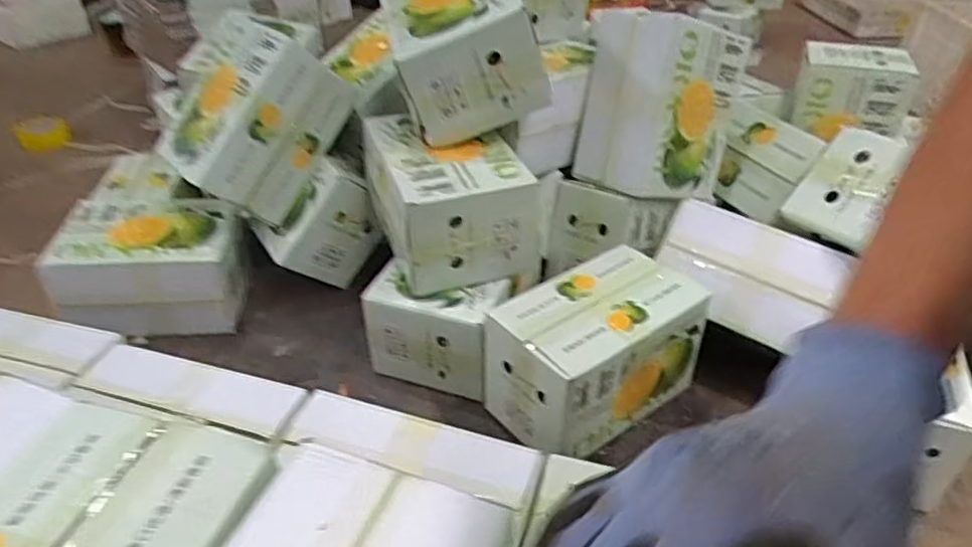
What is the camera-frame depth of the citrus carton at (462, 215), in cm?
98.4
